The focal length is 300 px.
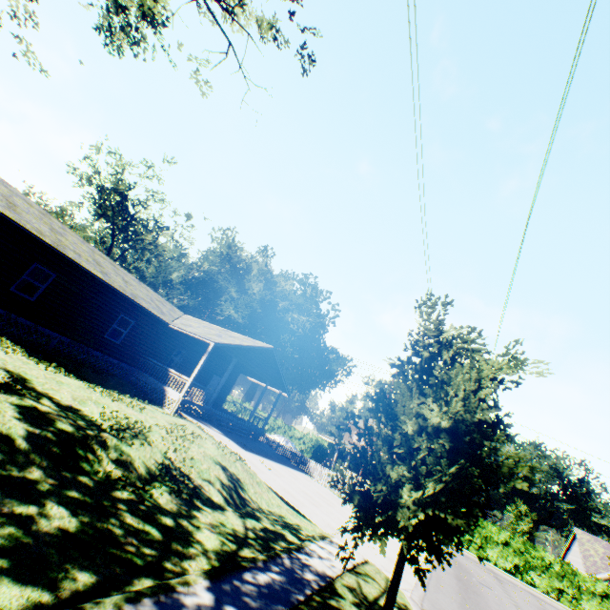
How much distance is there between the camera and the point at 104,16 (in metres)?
10.2

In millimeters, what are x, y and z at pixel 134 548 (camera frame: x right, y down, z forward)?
(-2878, 4120, 5160)

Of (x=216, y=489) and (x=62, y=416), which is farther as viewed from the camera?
(x=216, y=489)

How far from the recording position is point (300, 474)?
2073 centimetres

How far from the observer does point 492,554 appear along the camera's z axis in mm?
30266

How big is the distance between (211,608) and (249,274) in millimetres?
70806

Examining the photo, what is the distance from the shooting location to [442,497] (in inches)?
192

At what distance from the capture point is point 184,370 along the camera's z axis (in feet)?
76.6

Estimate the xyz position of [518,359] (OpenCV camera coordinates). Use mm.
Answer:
(3798, 977, 5438)

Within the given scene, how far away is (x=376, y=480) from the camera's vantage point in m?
4.87

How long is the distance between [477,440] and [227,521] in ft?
22.2

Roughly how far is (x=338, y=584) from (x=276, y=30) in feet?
48.0

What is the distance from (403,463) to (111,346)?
61.3ft

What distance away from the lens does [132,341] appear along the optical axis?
63.7ft

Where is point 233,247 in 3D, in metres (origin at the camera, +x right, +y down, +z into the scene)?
(-17.95, -14.38, 76.06)

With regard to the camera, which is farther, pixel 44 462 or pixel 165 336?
pixel 165 336

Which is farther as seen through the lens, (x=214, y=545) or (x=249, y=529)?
(x=249, y=529)

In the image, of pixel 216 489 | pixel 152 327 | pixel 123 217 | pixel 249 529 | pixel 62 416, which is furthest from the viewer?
pixel 123 217

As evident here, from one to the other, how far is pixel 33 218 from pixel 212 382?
54.2 feet

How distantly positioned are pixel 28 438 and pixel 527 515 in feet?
215

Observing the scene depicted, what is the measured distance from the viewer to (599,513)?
71.4 metres

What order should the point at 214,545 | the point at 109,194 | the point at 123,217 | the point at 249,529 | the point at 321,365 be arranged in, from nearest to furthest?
the point at 214,545
the point at 249,529
the point at 109,194
the point at 123,217
the point at 321,365

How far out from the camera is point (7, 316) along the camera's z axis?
557 inches
